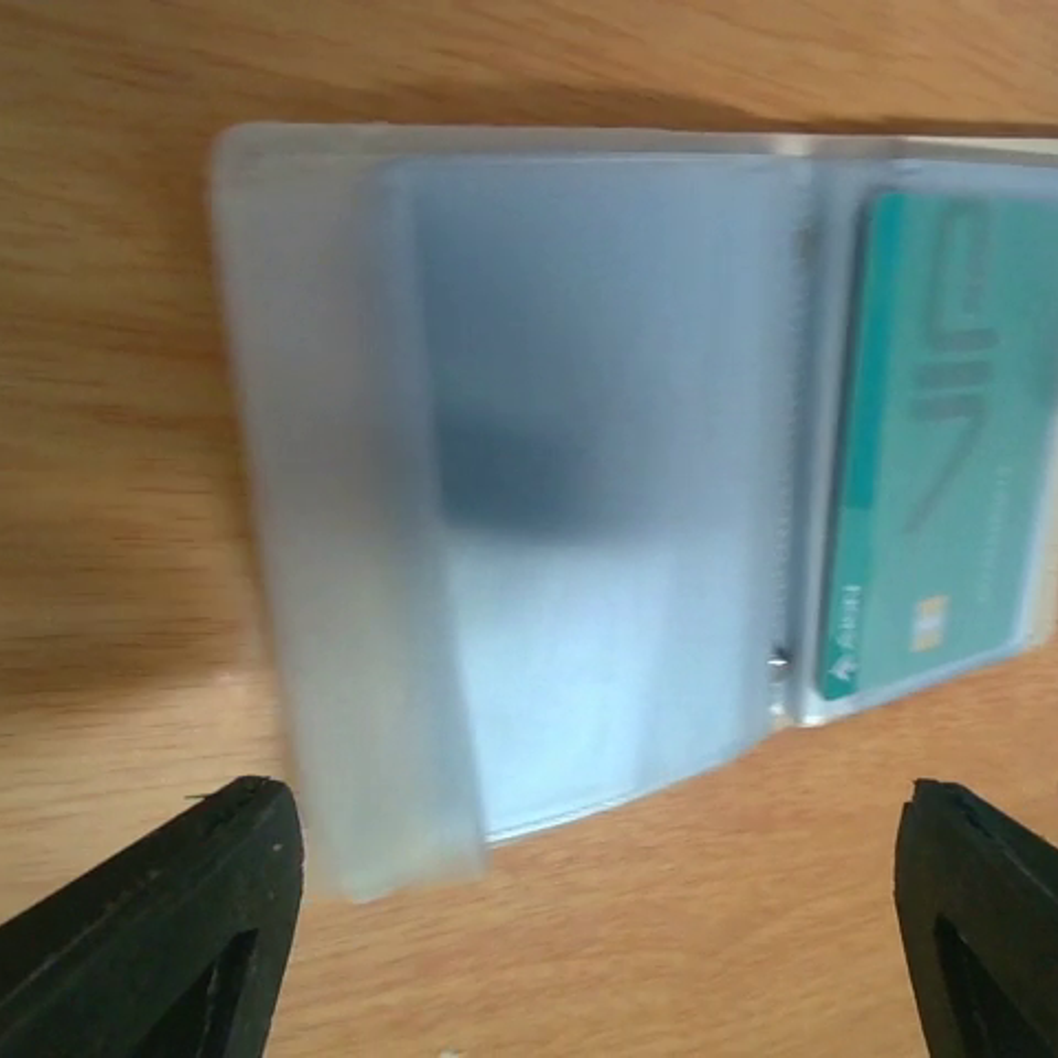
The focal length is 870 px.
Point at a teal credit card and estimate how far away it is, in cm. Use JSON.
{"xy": [968, 276], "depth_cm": 14.3}
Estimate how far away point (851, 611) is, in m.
0.152
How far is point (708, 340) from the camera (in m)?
0.125
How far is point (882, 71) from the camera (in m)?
0.134
